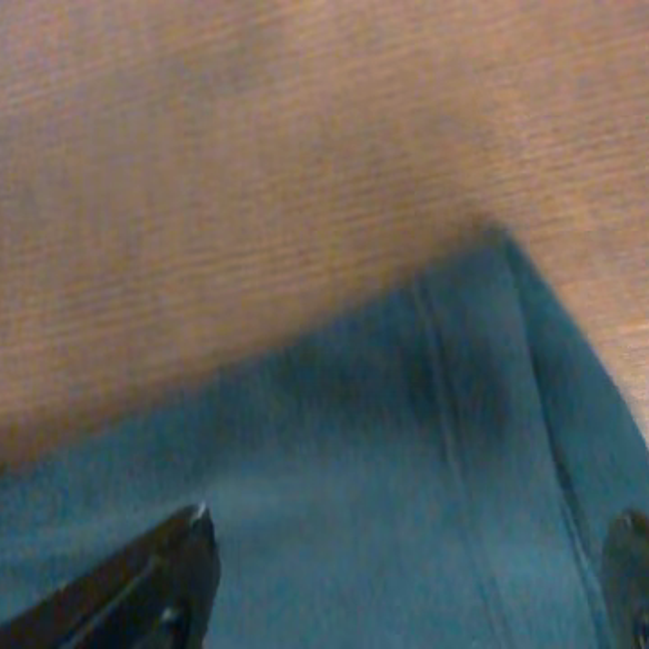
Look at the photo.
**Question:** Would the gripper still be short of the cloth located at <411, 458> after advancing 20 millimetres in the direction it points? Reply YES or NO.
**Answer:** YES

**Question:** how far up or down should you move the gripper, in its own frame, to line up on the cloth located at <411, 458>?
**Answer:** 23 millimetres down

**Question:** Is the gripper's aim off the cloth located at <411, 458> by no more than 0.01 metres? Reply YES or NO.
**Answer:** NO

